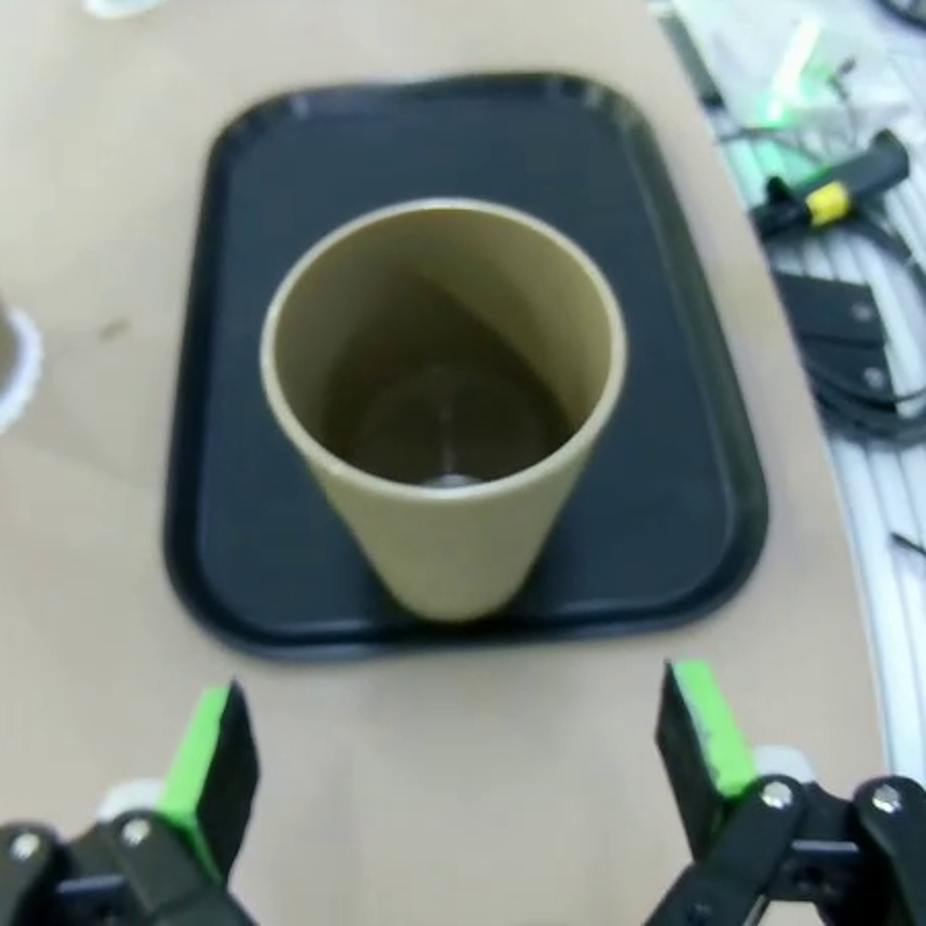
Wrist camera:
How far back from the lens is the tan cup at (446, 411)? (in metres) 0.281 metres.
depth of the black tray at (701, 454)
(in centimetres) 32.2 centimetres.
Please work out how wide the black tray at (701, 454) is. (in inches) 10.4 inches.
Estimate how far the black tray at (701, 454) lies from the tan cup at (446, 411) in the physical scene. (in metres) 0.128 metres.
